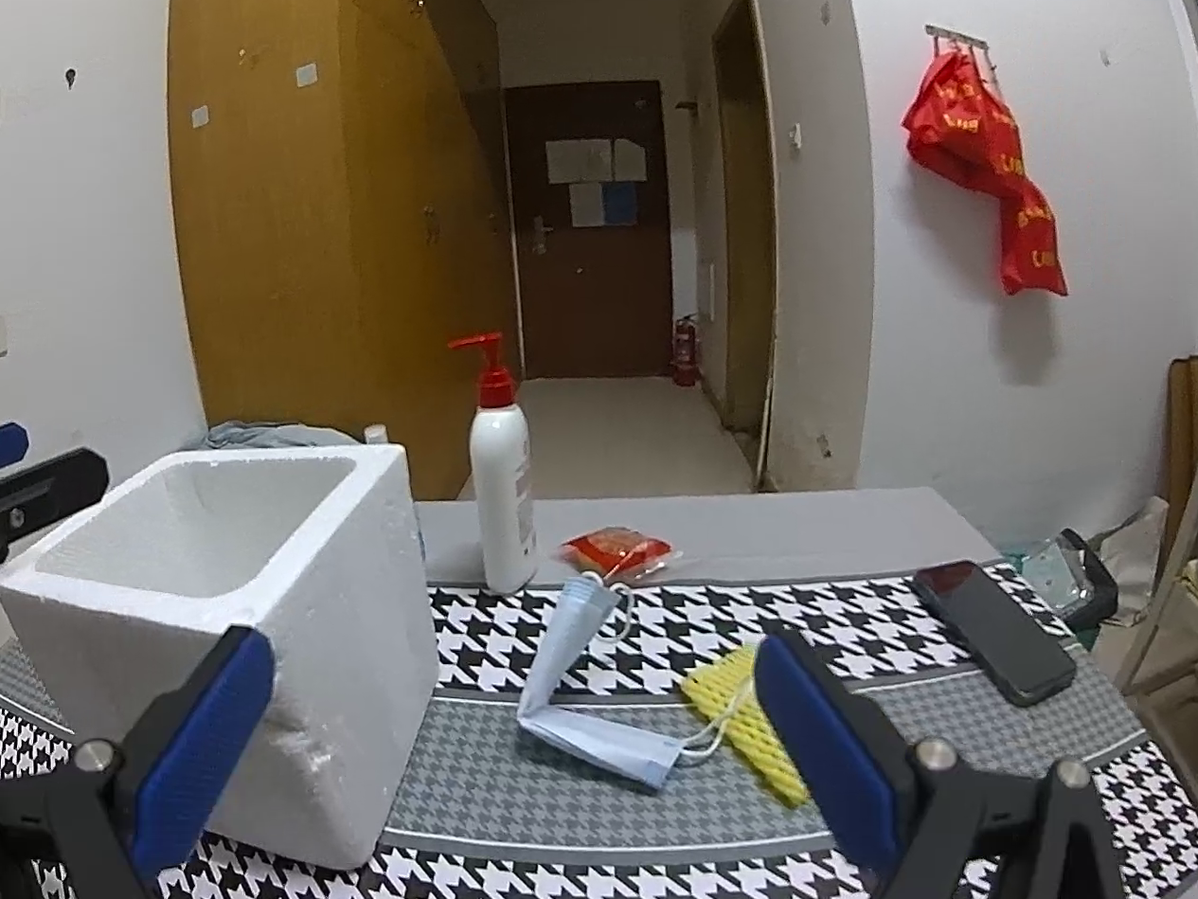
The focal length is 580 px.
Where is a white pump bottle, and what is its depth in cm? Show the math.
Location: (502, 501)
Endpoints: (471, 466), (530, 458)
Apparent size = sqrt((530 - 471)^2 + (466 - 458)^2) = 60 px
Physical size: about 4.5 cm
Depth = focal length * physical size / apparent size = 580 * 4.5 / 60 = 43.5 cm
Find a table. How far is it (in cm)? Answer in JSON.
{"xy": [795, 520], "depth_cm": 51.2}
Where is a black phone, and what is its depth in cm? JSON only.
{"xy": [990, 629], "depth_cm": 30.7}
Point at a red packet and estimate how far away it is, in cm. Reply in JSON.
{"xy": [616, 550], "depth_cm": 45.8}
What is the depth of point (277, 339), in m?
1.50
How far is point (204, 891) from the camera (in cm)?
20.5
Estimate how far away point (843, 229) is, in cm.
123.3
